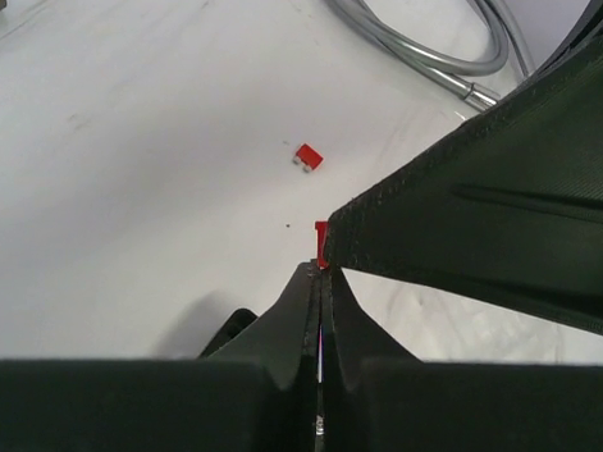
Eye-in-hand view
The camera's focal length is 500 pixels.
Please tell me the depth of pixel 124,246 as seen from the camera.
29.2 cm
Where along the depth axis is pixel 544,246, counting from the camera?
10.9 cm
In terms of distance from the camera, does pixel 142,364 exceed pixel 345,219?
no
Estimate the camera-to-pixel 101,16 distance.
35.8 cm
